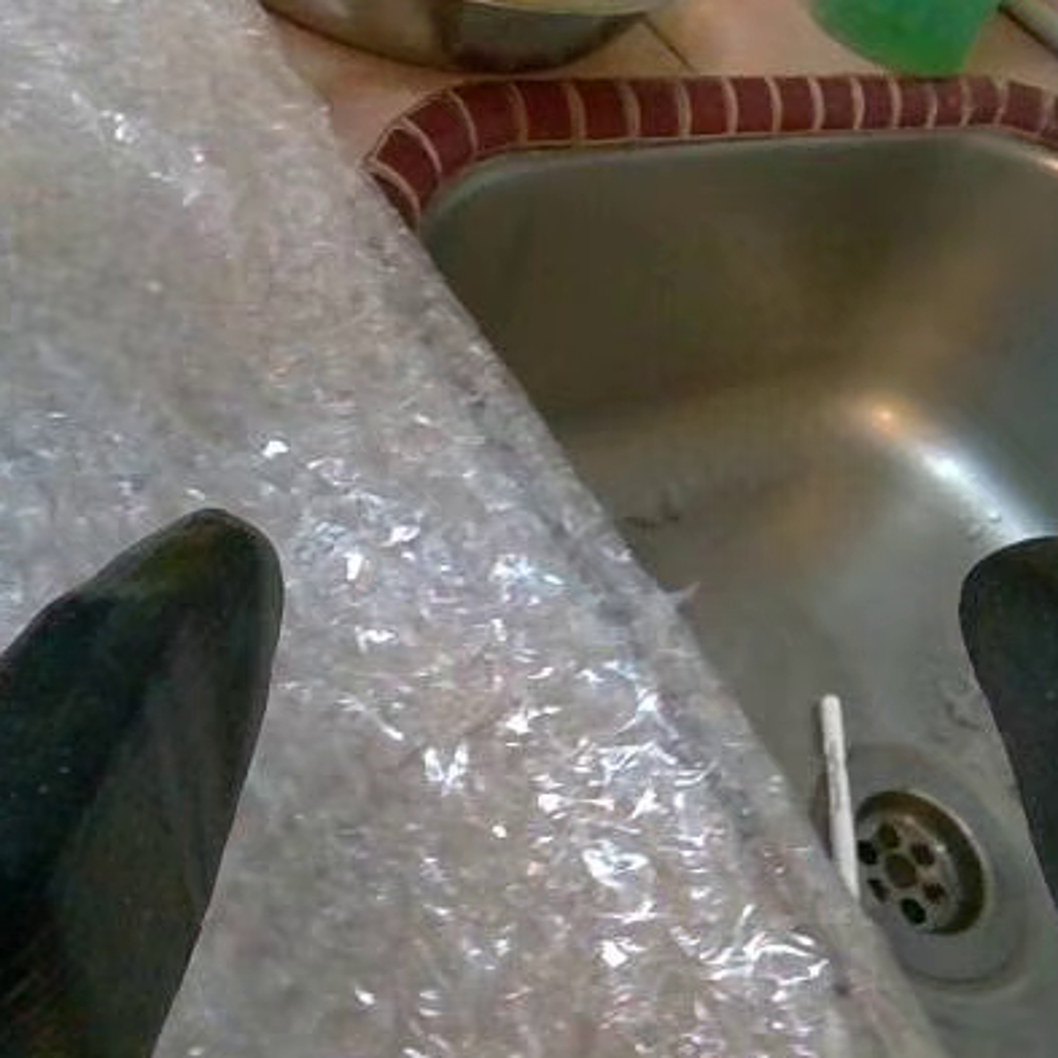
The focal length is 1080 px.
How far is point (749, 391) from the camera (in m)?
0.433
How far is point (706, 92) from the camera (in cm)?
32.2
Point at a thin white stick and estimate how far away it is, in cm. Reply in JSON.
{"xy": [841, 825], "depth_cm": 35.8}
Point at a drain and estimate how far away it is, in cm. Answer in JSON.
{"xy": [919, 865], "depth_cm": 36.2}
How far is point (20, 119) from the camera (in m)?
0.189
